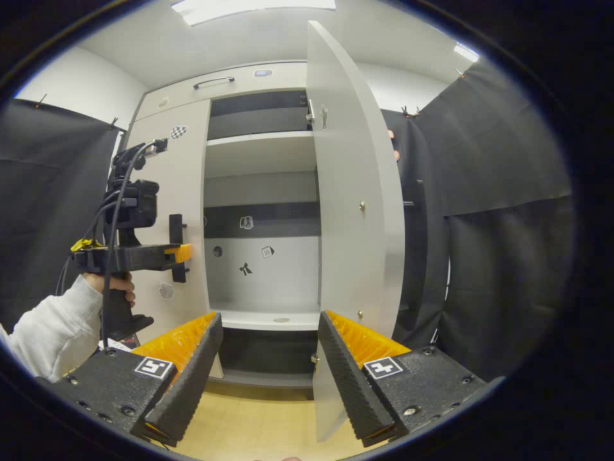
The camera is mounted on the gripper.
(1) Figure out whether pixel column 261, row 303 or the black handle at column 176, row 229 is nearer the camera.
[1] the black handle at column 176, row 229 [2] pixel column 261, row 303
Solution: 1
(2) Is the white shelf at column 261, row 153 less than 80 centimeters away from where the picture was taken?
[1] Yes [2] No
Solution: 1
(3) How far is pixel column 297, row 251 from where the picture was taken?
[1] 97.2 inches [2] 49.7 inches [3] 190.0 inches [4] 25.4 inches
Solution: 4
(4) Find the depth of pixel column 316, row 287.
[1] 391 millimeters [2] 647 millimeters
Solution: 2
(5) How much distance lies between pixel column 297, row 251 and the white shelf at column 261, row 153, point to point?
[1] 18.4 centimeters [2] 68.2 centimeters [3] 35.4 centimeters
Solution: 3
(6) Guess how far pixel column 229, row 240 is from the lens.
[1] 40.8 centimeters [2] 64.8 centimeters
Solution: 2
